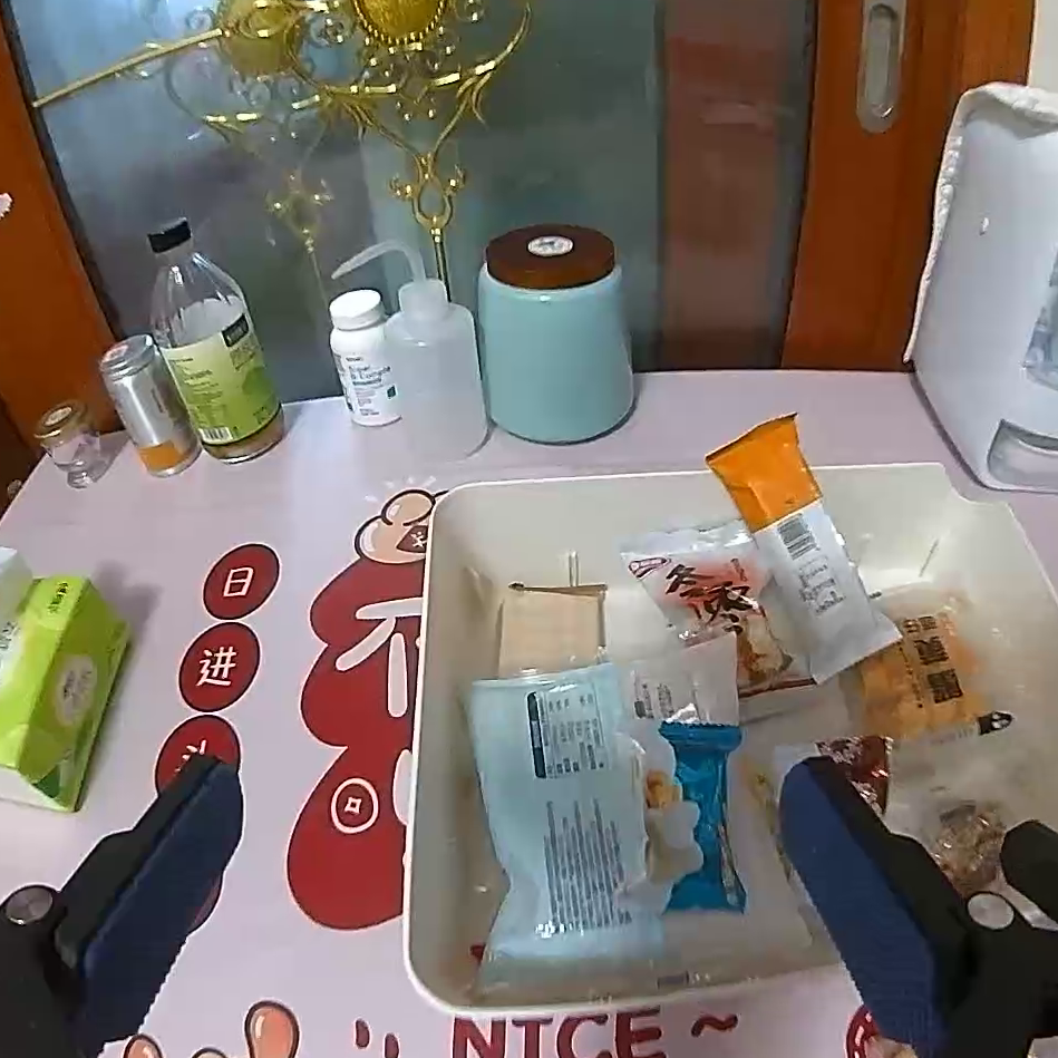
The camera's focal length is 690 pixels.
The blue packet at (x=704, y=812) is the goal; which way does the can at (x=146, y=405) move relative to the camera: farther or closer?
closer
Would the blue packet at (x=704, y=812) have to shift to the right or to the left to be centred horizontally in the shot?
left
Is the blue packet at (x=704, y=812) positioned on the right or on the left of the can at (x=146, y=405), as seen in the image?
right
Measured against the white tray at (x=436, y=600), does the can at (x=146, y=405) sit left or right in the frame?
left
